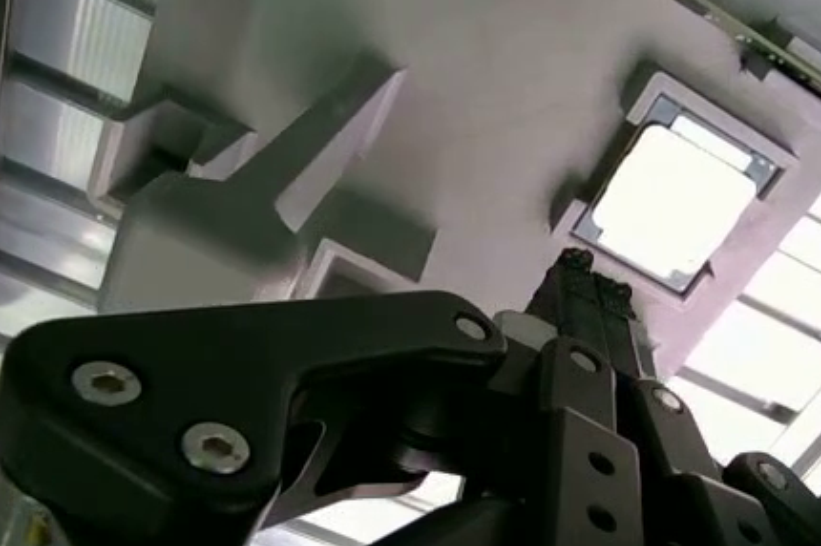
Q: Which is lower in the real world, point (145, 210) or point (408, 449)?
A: Point (145, 210).
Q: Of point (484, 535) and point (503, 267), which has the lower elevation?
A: Point (503, 267).
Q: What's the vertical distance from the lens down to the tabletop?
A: Roughly 25.5 centimetres.
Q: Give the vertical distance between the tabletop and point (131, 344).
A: Roughly 18.9 centimetres.
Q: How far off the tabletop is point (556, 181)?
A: Roughly 0.0 centimetres.
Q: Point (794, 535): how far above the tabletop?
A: Roughly 17.8 centimetres.
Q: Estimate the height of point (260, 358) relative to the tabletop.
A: Roughly 18.3 centimetres.
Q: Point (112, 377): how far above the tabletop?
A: Roughly 19.5 centimetres.
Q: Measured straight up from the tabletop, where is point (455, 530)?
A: Roughly 19.7 centimetres.
